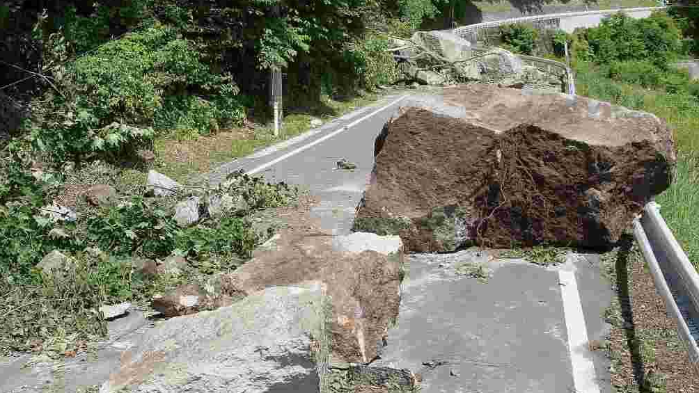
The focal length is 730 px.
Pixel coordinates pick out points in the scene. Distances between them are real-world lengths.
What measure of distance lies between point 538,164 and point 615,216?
96 centimetres

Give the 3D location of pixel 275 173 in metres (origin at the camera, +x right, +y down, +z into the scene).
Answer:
(-1.29, -0.40, 12.61)

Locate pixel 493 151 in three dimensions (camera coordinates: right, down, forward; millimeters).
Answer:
(1534, -484, 7823)

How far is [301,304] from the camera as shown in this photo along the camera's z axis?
4.57 meters

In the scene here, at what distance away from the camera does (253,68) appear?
18.4 metres

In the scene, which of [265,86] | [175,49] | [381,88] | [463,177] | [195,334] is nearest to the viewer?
[195,334]

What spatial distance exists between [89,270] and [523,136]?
184 inches

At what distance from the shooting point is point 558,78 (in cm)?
2887

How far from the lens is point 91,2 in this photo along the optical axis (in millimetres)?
15215

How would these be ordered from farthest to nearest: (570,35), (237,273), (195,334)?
(570,35)
(237,273)
(195,334)

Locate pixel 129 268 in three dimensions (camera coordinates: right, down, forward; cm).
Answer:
(-224, 73, 737)

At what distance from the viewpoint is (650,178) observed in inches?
304

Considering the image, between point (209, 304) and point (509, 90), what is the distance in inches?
174

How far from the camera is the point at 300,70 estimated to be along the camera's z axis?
2167 centimetres

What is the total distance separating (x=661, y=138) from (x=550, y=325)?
9.31 ft

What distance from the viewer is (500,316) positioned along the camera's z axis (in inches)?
250

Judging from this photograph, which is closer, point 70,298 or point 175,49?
point 70,298

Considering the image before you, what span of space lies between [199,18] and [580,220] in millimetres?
11476

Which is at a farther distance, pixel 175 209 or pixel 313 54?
pixel 313 54

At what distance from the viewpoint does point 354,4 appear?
22.0m

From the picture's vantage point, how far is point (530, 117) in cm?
796

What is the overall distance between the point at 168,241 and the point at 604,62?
196 ft

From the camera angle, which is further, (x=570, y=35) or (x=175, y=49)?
(x=570, y=35)
